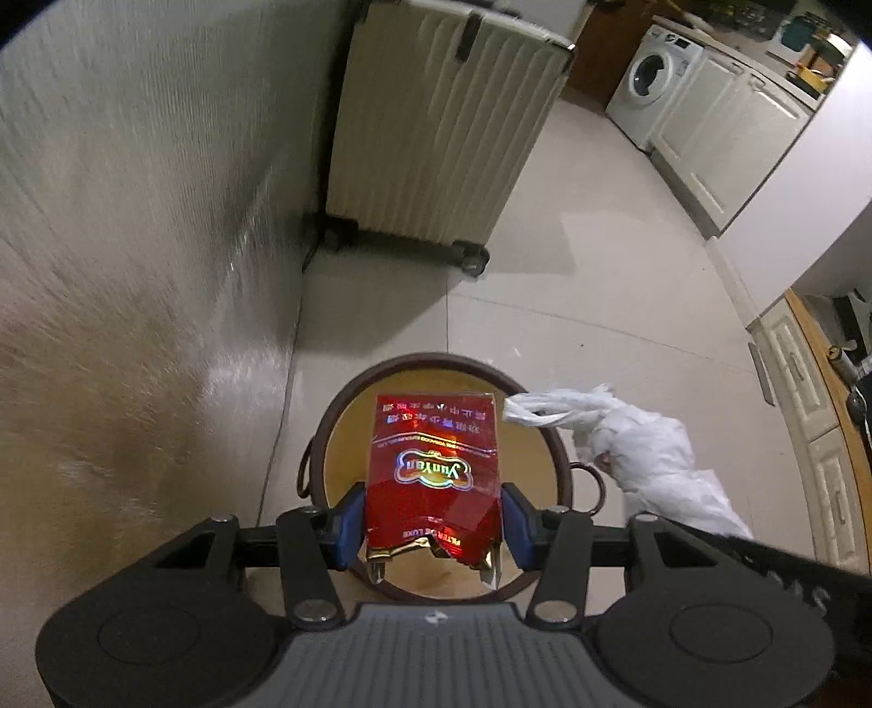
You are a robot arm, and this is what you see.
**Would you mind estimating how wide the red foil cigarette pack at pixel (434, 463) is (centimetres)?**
4.9 centimetres

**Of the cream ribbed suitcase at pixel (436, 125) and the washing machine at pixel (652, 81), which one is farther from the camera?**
the washing machine

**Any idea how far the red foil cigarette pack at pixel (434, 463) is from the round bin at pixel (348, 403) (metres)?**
0.228 metres

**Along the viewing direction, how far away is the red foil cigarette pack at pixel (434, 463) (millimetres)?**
147 millimetres

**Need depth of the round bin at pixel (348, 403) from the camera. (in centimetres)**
36.1 centimetres

